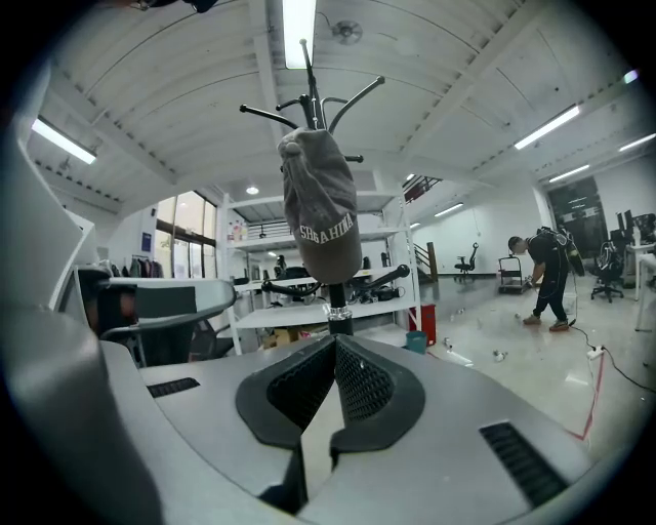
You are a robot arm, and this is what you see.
In this photo, of the spot at (x=344, y=122) and the spot at (x=207, y=176), the more distant one is the spot at (x=207, y=176).
Between the spot at (x=402, y=164) and the spot at (x=474, y=231), the nearer to the camera turns out to be the spot at (x=402, y=164).
When the spot at (x=377, y=143) and the spot at (x=463, y=298) are compared by distance to the camera, the closer is the spot at (x=377, y=143).
Measured in 3D, the distance from the spot at (x=344, y=122) to the spot at (x=377, y=143) is 0.64 m.
The 3D distance between the spot at (x=207, y=176) and the spot at (x=474, y=231) comes to 5.82 m.
The camera sees the spot at (x=331, y=291) at a depth of 0.29 m.
The distance of the spot at (x=463, y=298) from the spot at (x=402, y=164) is about 2.99 m.
